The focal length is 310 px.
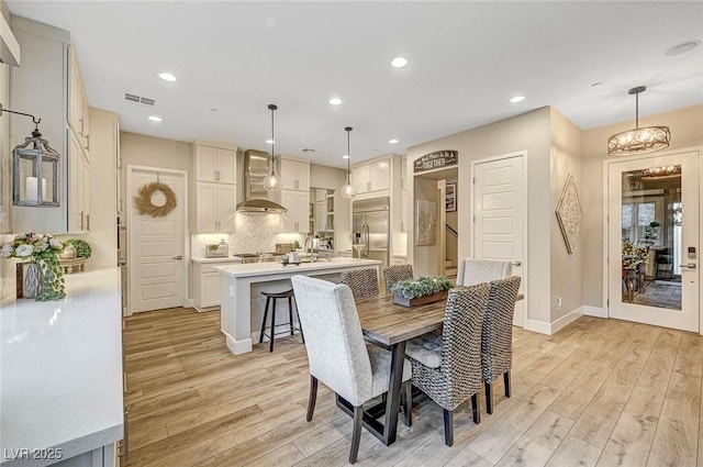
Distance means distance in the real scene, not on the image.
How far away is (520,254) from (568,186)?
47.6 inches

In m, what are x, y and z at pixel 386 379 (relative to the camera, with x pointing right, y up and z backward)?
(0.22, -0.92, -1.97)

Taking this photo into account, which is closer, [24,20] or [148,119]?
[24,20]

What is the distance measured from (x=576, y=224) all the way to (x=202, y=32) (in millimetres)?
5154

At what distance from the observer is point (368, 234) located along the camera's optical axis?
6840 mm

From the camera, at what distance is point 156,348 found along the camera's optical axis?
3.60 m

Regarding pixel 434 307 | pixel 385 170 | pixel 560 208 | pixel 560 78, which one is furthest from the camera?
pixel 385 170

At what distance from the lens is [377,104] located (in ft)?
12.8

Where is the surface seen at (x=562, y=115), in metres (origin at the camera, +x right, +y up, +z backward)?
(2.84, 1.58, -4.21)

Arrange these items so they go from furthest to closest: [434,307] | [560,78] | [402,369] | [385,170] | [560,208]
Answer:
[385,170]
[560,208]
[560,78]
[434,307]
[402,369]

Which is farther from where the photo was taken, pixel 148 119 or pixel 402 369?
pixel 148 119

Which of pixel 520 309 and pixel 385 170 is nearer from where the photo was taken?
pixel 520 309

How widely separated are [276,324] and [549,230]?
3.66 metres

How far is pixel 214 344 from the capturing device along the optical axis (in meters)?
3.74

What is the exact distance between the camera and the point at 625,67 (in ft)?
9.84

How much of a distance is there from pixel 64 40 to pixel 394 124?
361cm

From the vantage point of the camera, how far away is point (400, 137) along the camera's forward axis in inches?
208

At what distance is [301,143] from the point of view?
5605 millimetres

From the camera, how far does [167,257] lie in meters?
5.41

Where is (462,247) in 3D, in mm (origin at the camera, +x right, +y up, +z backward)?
(1738, -223, -4879)

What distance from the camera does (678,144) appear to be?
4.10 metres

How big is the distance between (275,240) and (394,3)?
5063 millimetres

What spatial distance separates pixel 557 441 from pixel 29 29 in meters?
4.67
